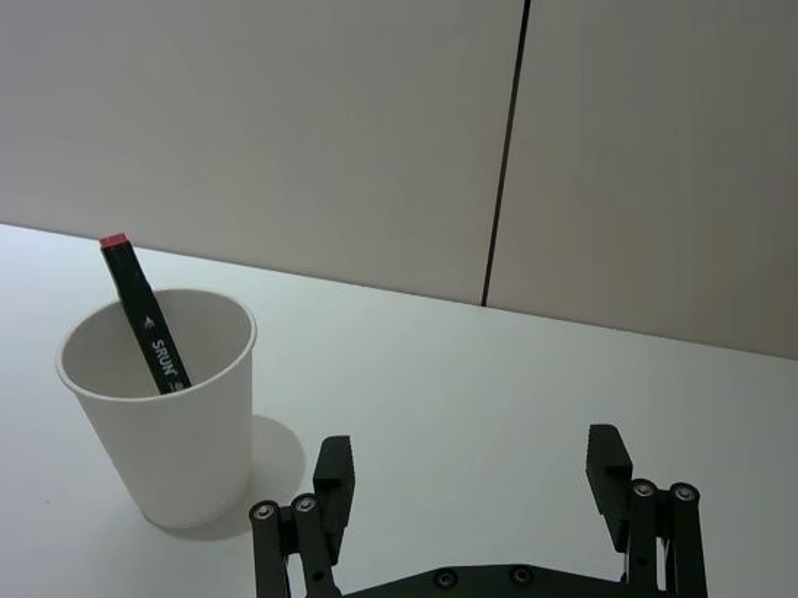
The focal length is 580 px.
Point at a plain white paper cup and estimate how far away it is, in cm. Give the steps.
Pixel: (176, 445)
Endpoints: (104, 445), (251, 356)
Size in pixels = sqrt((251 - 104)^2 + (445 - 356)^2) = 172 px
Physical size: about 7.8 cm
Distance = focal length * physical size / size in pixels = 580 * 7.8 / 172 = 26.3 cm
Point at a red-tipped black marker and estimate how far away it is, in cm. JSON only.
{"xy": [141, 307], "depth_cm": 29.9}
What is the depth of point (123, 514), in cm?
32.8
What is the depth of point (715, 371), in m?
0.49
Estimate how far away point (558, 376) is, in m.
0.47
